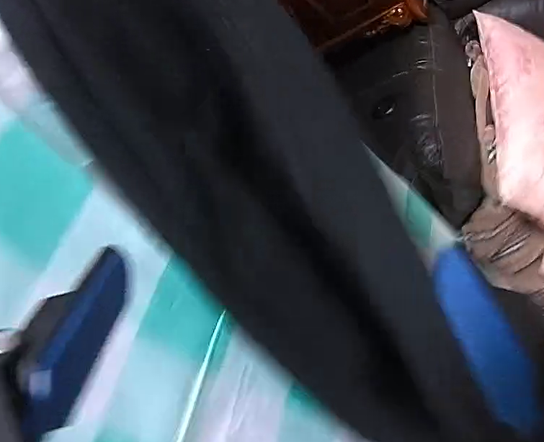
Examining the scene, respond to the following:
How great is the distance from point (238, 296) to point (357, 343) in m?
0.091

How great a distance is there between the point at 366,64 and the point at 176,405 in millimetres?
915

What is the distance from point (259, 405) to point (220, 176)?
0.500ft

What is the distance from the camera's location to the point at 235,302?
0.875 ft

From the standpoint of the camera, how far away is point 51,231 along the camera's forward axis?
211mm

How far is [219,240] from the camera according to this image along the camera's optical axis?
0.856 ft

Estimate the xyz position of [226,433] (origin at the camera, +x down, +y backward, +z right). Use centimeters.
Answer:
(13.4, -25.4, -2.8)

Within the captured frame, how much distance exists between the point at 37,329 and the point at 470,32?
44.17 inches

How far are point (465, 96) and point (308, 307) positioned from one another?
0.731 meters

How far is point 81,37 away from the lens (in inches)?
8.46

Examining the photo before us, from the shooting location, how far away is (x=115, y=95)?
227 mm

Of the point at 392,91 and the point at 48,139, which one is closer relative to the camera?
the point at 48,139

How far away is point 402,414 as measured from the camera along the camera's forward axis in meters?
0.299

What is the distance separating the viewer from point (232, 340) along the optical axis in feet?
0.914

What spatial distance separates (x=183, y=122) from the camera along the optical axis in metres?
0.257

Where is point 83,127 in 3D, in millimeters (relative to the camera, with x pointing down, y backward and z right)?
(-48, -224, -103)

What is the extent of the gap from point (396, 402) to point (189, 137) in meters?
0.232

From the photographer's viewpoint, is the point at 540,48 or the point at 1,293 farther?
the point at 540,48

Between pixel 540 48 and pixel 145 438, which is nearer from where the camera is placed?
pixel 145 438

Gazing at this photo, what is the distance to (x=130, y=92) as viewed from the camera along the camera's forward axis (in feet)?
0.770

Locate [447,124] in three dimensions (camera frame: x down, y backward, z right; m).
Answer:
(-0.165, -0.745, 0.316)

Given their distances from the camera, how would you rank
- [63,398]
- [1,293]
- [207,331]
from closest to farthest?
[63,398], [1,293], [207,331]

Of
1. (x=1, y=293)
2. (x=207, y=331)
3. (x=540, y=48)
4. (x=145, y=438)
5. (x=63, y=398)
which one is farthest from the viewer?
(x=540, y=48)
